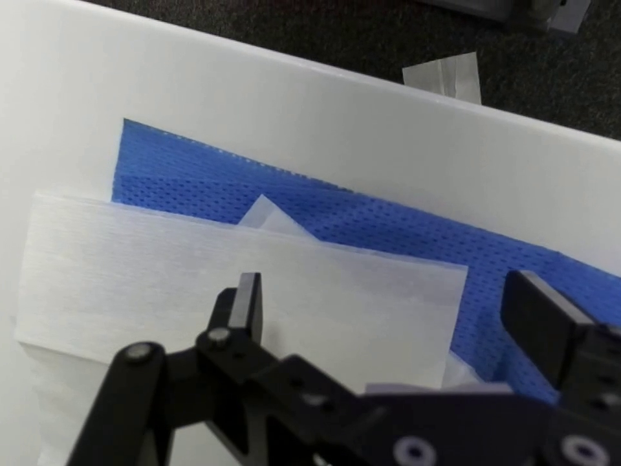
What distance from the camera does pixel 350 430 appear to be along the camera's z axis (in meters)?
0.08

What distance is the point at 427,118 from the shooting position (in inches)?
6.90

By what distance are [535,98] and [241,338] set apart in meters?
1.04

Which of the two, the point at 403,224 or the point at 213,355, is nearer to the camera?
the point at 213,355

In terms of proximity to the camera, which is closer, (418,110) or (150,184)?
(418,110)

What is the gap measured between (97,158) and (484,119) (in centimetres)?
17.3

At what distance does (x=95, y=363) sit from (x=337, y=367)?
0.12 m

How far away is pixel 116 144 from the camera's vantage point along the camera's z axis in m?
0.21

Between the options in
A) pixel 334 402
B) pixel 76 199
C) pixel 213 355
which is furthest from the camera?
pixel 76 199

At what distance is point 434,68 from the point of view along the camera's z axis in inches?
39.07

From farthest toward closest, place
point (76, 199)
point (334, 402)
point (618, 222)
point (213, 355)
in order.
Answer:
point (76, 199) > point (618, 222) > point (213, 355) > point (334, 402)

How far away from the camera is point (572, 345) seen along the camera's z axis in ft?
0.40

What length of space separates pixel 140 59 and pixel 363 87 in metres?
0.10

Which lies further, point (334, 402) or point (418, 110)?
point (418, 110)

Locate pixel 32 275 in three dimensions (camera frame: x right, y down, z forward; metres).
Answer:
(-0.134, 0.020, 0.207)

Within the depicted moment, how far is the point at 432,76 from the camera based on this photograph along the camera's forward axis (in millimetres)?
997

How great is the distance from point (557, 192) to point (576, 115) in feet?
3.10

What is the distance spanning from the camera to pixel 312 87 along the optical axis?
0.597ft

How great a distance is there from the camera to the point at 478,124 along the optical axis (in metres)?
0.17

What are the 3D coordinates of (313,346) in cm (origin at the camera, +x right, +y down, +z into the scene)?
(0.1, 4.9, 19.1)

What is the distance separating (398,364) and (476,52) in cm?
95.8

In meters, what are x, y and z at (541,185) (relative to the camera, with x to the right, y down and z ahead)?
(0.087, -0.018, 0.171)

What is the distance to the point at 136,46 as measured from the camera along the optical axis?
0.639 feet
